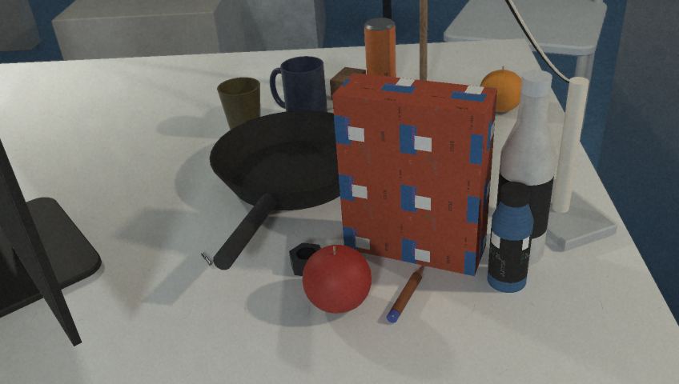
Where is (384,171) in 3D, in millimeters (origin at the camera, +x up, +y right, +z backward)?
(23, 51, -743)

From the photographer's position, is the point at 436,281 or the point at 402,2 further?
the point at 402,2

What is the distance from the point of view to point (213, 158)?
96.2 centimetres

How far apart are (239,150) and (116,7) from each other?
69.92 inches

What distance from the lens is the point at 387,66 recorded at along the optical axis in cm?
114.5

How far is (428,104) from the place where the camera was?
67.9 cm

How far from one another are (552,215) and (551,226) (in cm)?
2.4

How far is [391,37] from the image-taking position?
3.680 feet

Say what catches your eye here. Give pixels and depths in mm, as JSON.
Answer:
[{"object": "bottle", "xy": [532, 154], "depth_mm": 705}]

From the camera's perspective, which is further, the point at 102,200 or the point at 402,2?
the point at 402,2

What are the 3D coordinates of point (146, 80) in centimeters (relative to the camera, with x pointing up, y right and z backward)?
(22.4, -38.8, -132.5)

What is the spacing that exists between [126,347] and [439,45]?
0.925 meters

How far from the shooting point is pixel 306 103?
1062 millimetres

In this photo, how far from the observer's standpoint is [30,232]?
0.550m

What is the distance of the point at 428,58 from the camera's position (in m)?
1.321

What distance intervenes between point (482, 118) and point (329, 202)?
0.319 m

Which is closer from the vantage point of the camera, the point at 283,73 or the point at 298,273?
the point at 298,273

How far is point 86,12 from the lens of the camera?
8.211ft
